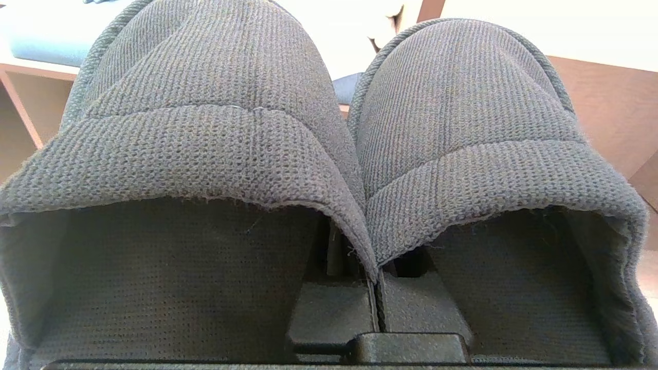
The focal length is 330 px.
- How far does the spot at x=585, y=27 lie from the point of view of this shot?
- 21.5 inches.
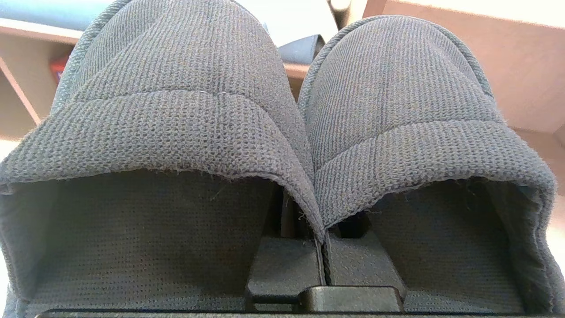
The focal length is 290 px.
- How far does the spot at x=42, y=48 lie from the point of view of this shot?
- 29.2 inches.
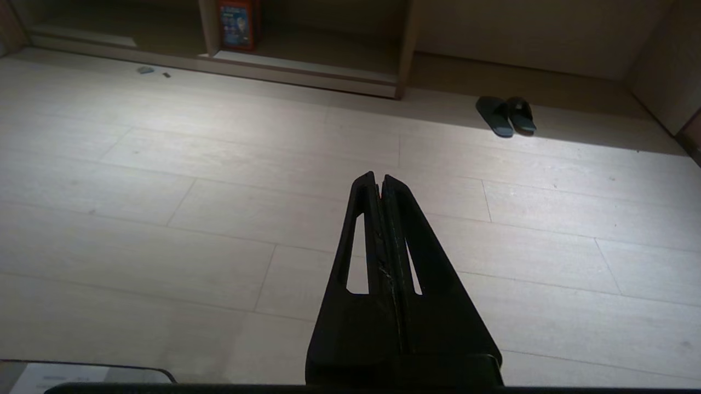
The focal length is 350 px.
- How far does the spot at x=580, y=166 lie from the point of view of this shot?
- 50.9 inches.
